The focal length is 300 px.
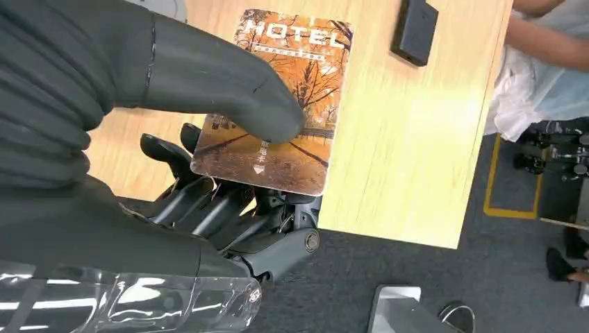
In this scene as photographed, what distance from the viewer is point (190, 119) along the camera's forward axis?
0.829ft

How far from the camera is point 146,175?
24.6 cm

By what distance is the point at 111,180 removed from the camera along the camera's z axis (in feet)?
0.769

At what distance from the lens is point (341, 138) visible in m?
0.339

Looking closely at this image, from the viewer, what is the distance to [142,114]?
0.232m

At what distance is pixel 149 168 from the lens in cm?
24.5
